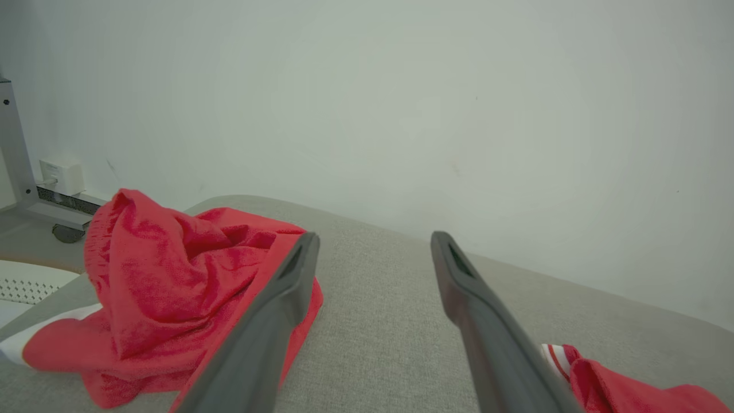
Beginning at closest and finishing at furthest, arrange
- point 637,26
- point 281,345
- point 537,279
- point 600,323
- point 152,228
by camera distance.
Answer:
1. point 281,345
2. point 152,228
3. point 600,323
4. point 537,279
5. point 637,26

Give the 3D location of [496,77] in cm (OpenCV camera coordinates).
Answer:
(27.3, -25.4, 58.0)

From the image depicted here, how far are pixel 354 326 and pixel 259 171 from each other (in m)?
0.55

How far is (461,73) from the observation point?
583 mm

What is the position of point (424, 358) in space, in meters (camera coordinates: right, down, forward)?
(0.049, 0.133, 0.234)

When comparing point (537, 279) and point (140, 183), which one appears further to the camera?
point (140, 183)

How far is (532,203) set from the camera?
67.7cm

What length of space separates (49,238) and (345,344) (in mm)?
920

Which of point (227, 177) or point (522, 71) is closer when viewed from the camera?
point (522, 71)

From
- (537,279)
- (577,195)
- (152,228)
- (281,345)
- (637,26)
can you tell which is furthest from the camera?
(577,195)

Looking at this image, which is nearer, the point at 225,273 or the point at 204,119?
the point at 225,273

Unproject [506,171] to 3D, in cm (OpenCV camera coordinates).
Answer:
(32.6, -6.5, 65.2)

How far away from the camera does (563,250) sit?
0.72 meters

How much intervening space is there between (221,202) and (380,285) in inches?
10.64

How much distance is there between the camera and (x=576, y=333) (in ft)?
1.02

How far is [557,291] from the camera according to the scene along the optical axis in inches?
16.00

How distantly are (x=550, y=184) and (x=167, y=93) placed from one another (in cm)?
92.1

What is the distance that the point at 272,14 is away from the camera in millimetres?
567

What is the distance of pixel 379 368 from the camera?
8.56 inches

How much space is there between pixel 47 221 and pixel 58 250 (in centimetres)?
9.4

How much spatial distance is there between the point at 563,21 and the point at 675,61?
0.26m

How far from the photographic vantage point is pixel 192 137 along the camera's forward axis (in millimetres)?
685

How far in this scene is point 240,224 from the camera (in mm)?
245
